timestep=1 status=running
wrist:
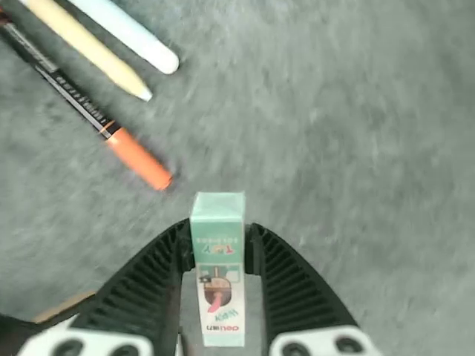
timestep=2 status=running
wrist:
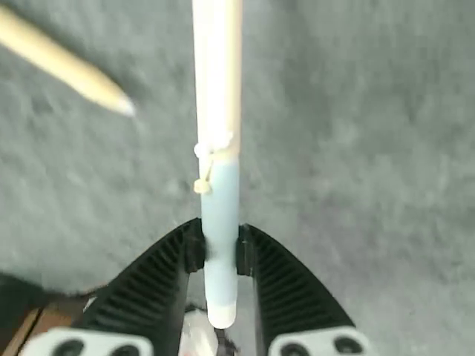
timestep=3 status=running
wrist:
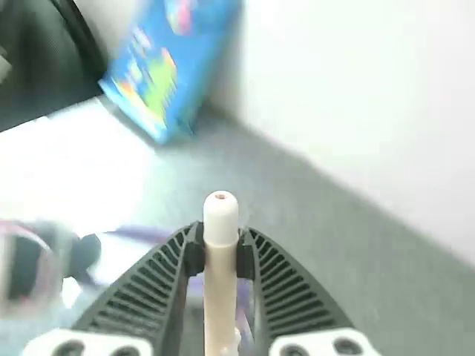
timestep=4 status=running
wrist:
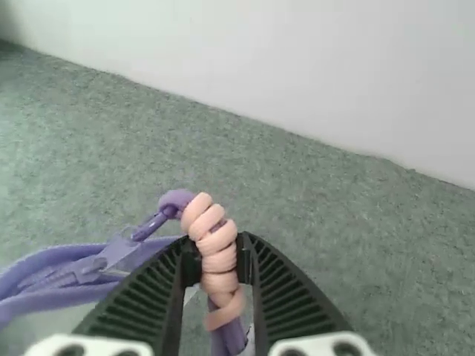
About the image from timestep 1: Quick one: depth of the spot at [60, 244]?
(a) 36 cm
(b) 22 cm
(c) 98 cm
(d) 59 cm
(b) 22 cm

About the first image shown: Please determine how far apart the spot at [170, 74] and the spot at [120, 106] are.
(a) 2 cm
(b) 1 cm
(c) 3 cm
(c) 3 cm

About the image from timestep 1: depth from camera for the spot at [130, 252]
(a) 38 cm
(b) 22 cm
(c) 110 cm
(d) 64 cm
(b) 22 cm

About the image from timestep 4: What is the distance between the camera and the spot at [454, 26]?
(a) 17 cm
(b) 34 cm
(b) 34 cm

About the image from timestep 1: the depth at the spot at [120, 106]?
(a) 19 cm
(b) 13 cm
(a) 19 cm

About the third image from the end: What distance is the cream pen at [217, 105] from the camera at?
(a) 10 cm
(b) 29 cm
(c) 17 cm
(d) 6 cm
(a) 10 cm

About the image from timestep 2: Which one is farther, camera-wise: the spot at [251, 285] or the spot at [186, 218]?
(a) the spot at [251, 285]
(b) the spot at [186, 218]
(a) the spot at [251, 285]

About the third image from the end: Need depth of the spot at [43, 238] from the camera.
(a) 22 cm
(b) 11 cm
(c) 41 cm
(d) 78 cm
(a) 22 cm

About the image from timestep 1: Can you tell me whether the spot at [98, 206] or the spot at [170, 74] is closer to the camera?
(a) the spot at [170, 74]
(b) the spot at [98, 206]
(a) the spot at [170, 74]

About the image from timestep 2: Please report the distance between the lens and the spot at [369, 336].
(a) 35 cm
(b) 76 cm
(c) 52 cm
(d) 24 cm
(d) 24 cm

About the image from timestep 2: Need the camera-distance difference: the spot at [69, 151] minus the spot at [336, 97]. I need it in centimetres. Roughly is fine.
4 cm

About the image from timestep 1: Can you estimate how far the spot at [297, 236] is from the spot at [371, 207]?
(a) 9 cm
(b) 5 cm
(b) 5 cm

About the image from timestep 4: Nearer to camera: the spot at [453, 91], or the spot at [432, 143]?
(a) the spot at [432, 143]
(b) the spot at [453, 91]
(b) the spot at [453, 91]

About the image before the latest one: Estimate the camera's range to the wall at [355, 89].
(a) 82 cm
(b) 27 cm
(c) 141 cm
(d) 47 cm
(d) 47 cm

